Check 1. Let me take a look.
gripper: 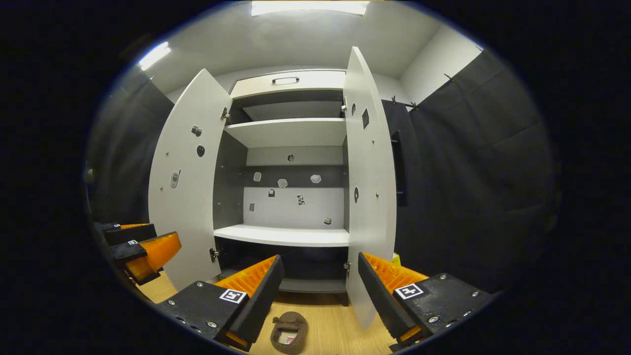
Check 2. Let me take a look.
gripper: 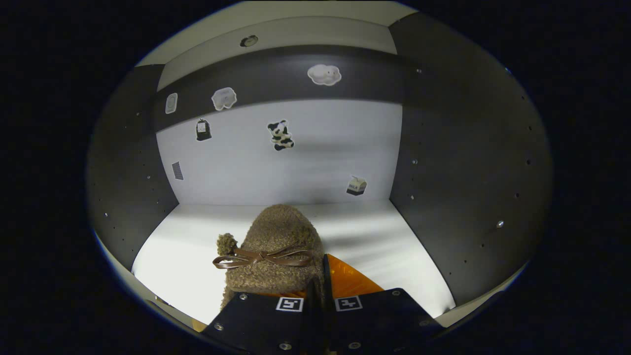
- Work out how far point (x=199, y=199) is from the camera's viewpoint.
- 274 millimetres
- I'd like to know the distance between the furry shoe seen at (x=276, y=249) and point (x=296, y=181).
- 175 millimetres
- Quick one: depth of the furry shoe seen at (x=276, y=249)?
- 106 millimetres
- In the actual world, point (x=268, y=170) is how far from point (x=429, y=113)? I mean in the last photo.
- 267 millimetres
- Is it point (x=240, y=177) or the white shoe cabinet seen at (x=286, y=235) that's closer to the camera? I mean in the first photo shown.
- The white shoe cabinet seen at (x=286, y=235)
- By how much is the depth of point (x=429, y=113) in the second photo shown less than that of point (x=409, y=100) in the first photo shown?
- 1251 millimetres
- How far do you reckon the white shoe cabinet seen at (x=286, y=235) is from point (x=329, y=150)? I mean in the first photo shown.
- 501 millimetres
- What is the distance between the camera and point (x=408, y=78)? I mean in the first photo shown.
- 1339 millimetres
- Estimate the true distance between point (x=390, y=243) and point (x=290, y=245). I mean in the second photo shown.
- 160 millimetres
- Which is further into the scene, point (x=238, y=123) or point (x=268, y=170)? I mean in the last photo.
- Point (x=268, y=170)
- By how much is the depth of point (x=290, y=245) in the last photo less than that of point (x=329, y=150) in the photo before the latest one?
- 659 millimetres
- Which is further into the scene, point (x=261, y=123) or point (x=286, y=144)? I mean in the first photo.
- Point (x=286, y=144)
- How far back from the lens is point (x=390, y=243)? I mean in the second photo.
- 195 millimetres
